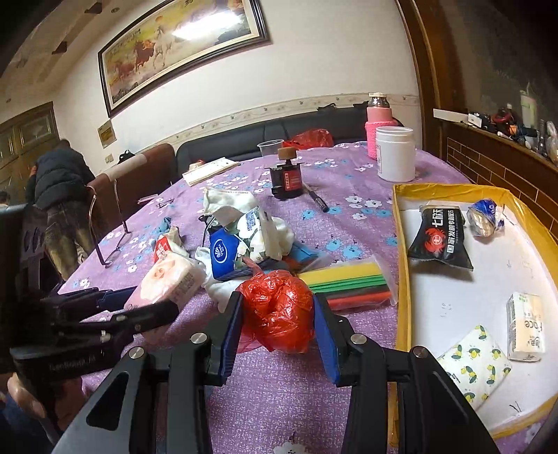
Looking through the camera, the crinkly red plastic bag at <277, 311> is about 11.3 centimetres away.
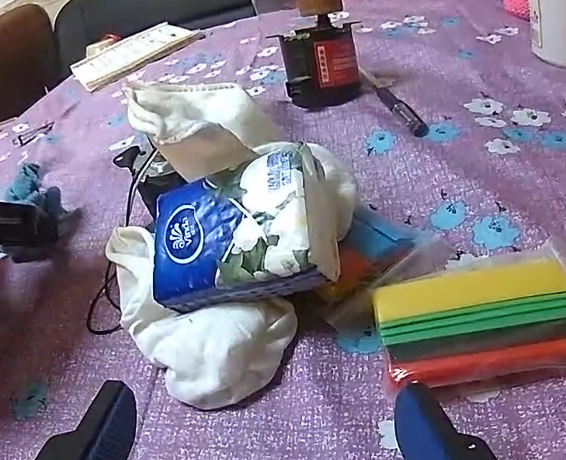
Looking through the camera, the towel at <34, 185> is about 28.9 centimetres away.
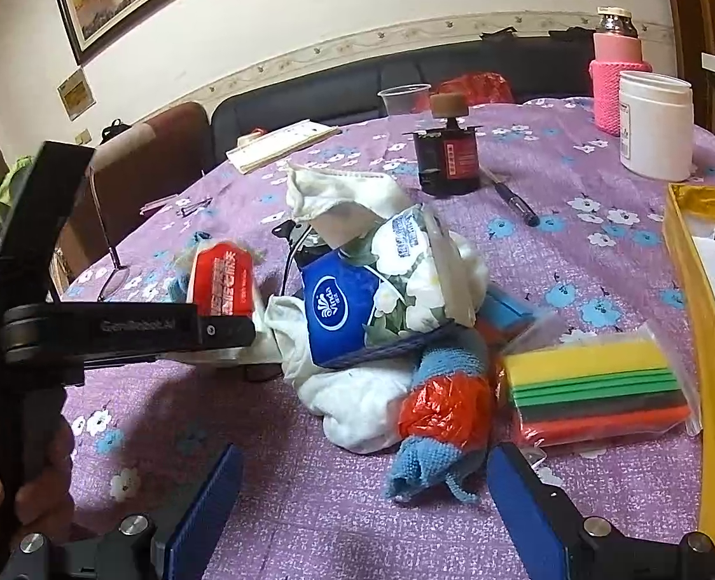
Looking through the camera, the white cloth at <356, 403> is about 15.9 centimetres away.
